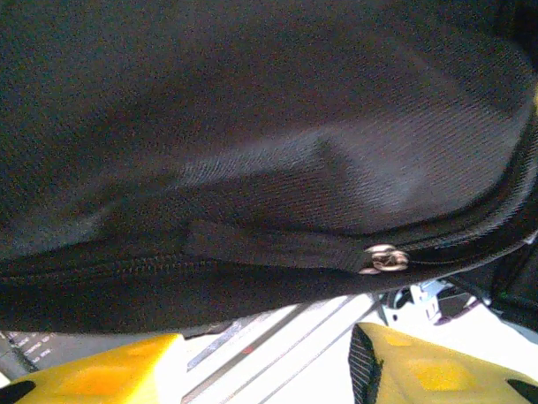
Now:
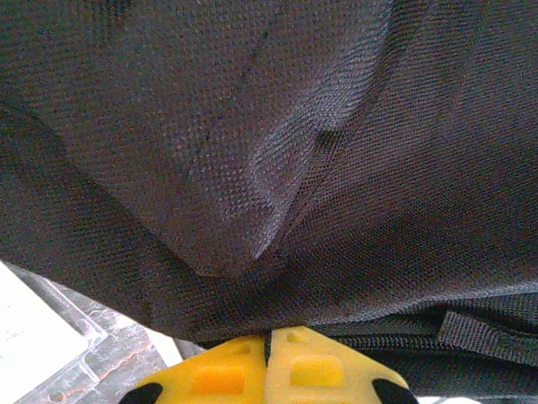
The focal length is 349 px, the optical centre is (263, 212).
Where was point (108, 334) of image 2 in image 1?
out of view
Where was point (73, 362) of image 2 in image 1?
out of view
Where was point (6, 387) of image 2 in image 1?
out of view
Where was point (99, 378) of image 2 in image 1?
out of view
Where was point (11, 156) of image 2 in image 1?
out of view
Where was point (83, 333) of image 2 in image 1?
out of view
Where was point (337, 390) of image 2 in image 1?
on the gripper
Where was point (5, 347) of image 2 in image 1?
out of view
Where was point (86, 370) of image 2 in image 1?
out of view
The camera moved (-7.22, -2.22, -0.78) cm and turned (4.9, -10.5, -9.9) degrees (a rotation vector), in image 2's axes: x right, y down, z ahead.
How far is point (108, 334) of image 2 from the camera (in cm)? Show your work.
In image 1: out of view, so can't triangulate
Estimated depth ≈ 20.0 cm
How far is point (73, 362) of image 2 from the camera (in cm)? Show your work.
In image 1: out of view, so can't triangulate
Estimated depth ≈ 19.9 cm
